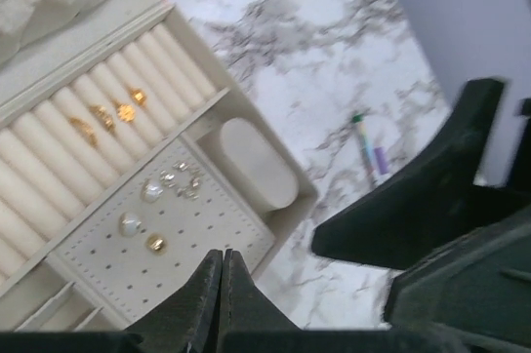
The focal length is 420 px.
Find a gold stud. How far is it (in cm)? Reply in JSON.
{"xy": [78, 123], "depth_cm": 23.8}
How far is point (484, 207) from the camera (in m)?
0.198
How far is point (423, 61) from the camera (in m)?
0.561
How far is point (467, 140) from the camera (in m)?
0.193
